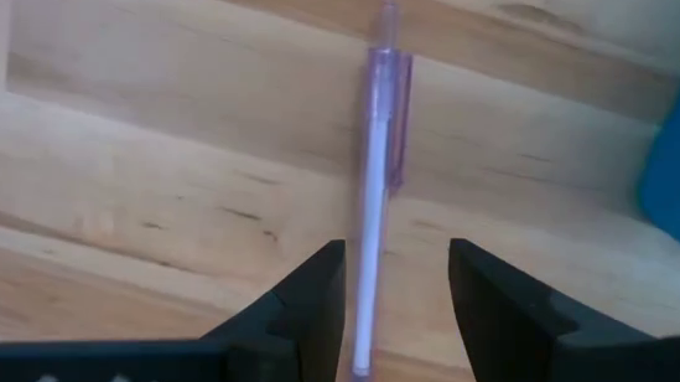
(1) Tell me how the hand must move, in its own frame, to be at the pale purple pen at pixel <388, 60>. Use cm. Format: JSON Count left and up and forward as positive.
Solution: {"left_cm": 0, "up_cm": 5, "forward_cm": 4}
